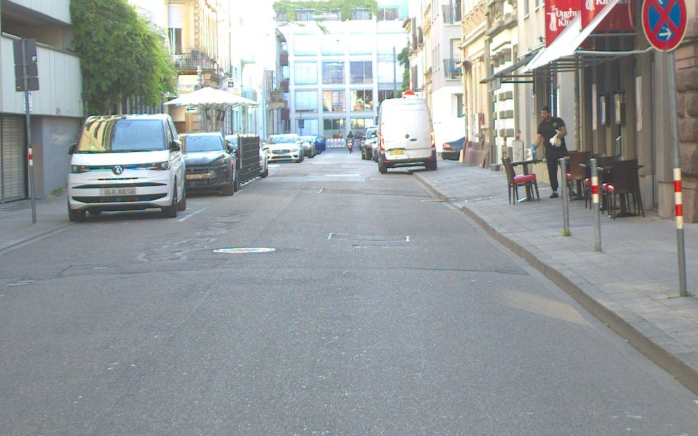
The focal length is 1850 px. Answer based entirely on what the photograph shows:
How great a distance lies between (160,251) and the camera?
75.4ft

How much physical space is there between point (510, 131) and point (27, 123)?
72.4 ft

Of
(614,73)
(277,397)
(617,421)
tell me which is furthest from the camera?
(614,73)

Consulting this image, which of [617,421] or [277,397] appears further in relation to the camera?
[277,397]

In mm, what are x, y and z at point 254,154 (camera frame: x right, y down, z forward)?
(-2670, -1764, 52295)

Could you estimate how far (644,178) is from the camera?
2691 cm

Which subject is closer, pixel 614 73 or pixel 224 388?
pixel 224 388

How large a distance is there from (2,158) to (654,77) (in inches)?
548

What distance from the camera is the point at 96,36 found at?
48.9 m

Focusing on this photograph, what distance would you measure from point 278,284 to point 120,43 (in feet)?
106

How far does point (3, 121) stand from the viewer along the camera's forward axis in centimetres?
3716

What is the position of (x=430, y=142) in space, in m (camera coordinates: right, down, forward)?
(2.89, -2.66, 65.51)

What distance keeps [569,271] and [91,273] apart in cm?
507

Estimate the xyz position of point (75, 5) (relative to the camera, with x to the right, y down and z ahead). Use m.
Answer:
(-6.84, -5.29, 46.32)

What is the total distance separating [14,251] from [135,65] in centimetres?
2570

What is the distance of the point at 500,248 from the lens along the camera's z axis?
75.6ft

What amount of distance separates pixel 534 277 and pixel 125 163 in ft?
49.6

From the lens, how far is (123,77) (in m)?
49.3

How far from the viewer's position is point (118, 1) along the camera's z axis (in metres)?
49.3

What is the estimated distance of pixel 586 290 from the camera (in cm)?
1755

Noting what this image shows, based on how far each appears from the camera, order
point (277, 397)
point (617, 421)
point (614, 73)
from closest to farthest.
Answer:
1. point (617, 421)
2. point (277, 397)
3. point (614, 73)

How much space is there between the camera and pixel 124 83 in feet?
162
